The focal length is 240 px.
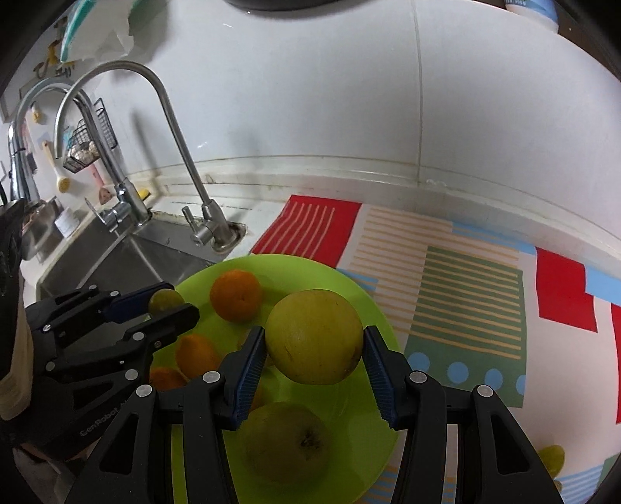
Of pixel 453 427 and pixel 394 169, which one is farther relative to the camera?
pixel 394 169

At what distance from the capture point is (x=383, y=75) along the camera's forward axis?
159 mm

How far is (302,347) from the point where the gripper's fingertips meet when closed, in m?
0.033

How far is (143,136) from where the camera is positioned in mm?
349

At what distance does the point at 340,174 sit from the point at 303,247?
0.095m

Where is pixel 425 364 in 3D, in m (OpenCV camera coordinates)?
(0.078, 0.068, 0.145)

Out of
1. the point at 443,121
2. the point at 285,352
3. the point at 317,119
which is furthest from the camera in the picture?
the point at 317,119

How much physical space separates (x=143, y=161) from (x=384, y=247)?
55.4cm

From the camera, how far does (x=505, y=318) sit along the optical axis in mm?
150

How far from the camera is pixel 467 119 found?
0.501ft

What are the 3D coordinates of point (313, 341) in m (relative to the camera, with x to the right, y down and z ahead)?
(0.000, 0.031, 0.097)

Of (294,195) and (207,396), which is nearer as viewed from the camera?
(207,396)

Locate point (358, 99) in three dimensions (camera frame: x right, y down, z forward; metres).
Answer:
(0.043, -0.163, 0.188)

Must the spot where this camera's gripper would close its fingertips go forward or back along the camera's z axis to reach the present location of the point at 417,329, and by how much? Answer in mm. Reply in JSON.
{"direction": "forward", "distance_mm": 35}

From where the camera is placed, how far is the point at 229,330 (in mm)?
180

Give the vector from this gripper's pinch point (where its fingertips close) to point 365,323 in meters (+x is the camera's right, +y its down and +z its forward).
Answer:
(0.034, 0.002, 0.026)

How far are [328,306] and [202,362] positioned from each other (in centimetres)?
10.0

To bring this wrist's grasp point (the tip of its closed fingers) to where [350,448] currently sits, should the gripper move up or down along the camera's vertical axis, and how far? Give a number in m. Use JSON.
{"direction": "down", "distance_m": 0.066}

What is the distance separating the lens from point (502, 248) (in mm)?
188

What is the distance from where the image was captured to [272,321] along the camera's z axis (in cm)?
11.0

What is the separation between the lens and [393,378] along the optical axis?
0.243 ft

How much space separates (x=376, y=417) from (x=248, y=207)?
0.296 metres

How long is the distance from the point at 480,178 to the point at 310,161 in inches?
7.63

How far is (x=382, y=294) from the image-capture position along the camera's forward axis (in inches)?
7.50

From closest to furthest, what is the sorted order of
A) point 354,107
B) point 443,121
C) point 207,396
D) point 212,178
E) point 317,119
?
point 207,396 → point 443,121 → point 354,107 → point 317,119 → point 212,178

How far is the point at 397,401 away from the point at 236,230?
0.283 metres

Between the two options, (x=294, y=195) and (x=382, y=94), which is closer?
(x=382, y=94)
